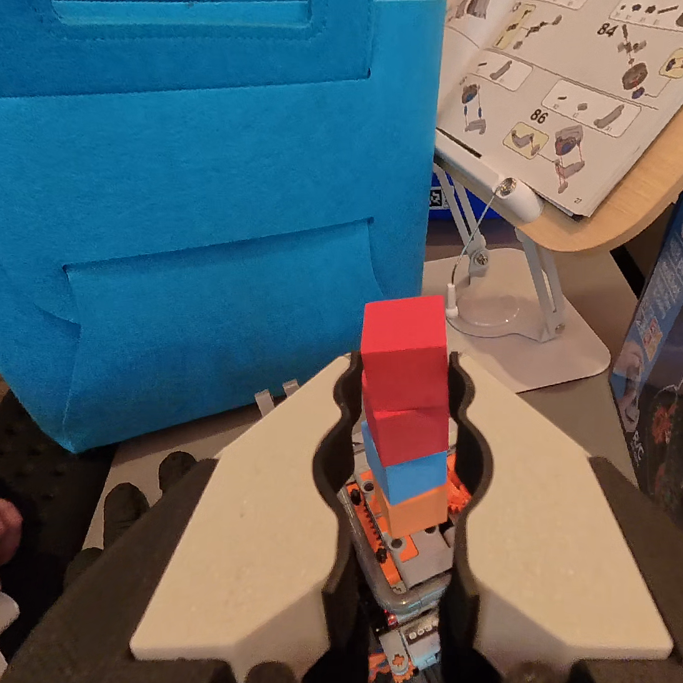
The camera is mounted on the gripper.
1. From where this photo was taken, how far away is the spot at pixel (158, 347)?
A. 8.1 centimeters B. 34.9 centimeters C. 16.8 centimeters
B. 34.9 centimeters
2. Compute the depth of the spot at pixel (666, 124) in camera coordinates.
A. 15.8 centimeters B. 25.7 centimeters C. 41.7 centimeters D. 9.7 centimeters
B. 25.7 centimeters
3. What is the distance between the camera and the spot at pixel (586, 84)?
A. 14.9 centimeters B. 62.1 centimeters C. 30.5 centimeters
C. 30.5 centimeters
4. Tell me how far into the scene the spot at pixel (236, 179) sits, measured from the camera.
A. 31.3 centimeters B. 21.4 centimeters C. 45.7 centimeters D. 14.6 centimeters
A. 31.3 centimeters
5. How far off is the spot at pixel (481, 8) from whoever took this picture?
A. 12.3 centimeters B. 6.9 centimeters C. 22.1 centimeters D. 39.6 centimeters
D. 39.6 centimeters
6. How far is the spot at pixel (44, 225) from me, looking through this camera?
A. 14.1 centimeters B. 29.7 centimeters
B. 29.7 centimeters
